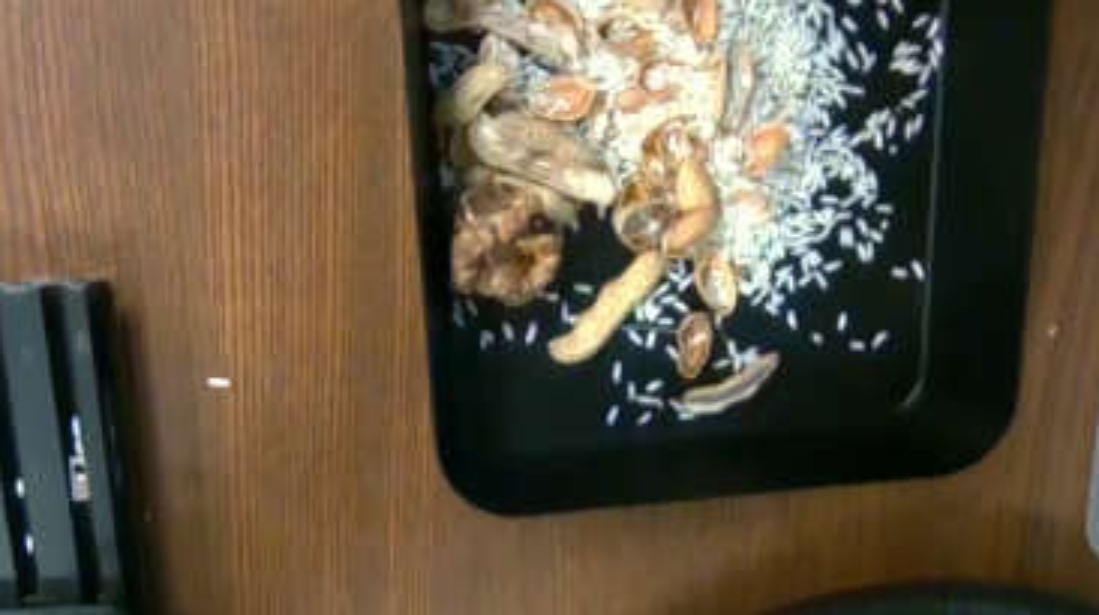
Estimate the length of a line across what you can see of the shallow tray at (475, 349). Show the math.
Physical size ≈ 19.0 cm
Edge pixels: (421, 207), (1034, 207)
Size in the image = 1034 - 421 = 613 px
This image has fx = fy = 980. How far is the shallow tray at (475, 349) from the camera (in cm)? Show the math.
Distance from the camera = focal length · physical size / size in the image = 980 · 19.0 / 613 = 30.4 cm
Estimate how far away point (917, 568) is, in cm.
36.9
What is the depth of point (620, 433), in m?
0.339
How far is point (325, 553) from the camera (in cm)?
34.1
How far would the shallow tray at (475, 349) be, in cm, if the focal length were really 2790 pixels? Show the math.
Distance from the camera = focal length · physical size / size in the image = 2790 · 19.0 / 613 = 86.5 cm
